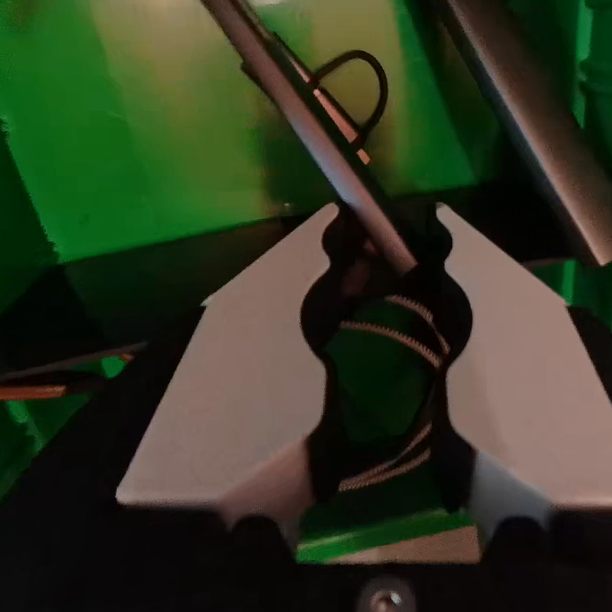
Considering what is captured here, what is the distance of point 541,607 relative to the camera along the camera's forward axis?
1.95 inches

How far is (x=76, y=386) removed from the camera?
0.17m

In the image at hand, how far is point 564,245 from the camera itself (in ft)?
0.45

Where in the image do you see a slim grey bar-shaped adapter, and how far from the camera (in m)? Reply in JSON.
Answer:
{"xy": [296, 109], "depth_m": 0.129}

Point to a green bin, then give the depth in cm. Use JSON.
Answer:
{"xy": [114, 83], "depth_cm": 18.5}

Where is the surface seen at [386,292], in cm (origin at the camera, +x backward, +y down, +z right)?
(-13.8, -0.4, 2.3)

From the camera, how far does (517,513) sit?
0.07 m

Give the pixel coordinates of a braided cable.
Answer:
[407, 337]

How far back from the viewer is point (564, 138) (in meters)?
0.13

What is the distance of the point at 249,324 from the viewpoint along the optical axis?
0.311ft

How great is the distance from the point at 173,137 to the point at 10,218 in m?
0.06

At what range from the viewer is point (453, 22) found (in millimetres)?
134

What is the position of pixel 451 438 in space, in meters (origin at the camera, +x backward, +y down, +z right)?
(-0.073, 0.019, 0.022)

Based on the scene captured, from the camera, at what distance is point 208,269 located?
7.01 inches
